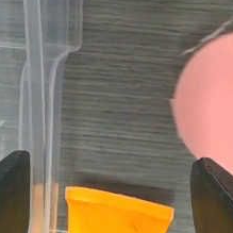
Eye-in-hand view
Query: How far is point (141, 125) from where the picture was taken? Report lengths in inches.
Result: Around 7.6 in.
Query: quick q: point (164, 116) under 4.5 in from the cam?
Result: No.
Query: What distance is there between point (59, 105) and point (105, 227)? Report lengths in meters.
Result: Around 0.055 m.
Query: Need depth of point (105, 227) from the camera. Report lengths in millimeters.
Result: Around 190 mm.
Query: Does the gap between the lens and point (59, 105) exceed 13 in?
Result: No.
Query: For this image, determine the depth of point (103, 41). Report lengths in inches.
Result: Around 7.4 in.
